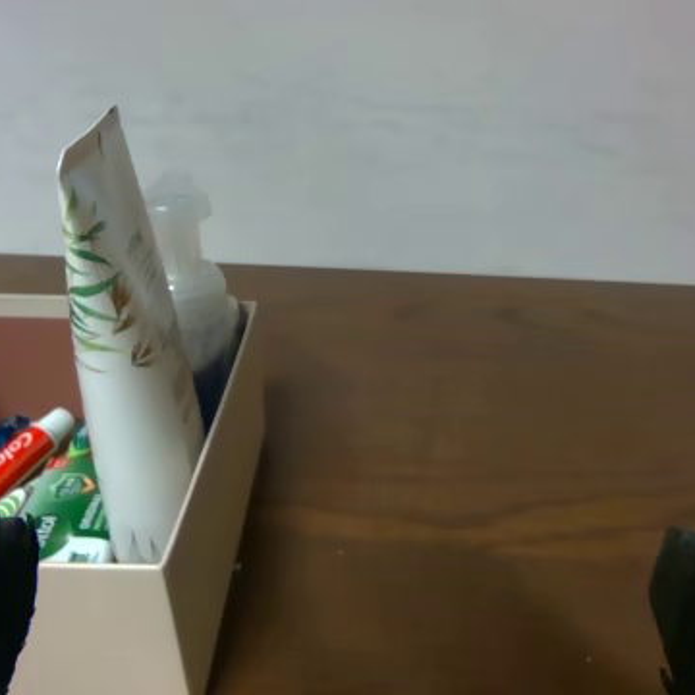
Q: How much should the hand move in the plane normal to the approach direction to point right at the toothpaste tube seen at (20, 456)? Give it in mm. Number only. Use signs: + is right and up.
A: -181, -130
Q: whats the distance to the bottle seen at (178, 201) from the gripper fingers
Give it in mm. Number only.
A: 217
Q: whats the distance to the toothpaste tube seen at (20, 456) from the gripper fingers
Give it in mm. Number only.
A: 312
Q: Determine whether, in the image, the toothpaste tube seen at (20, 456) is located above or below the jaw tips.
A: above
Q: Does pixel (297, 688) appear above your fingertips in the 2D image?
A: no
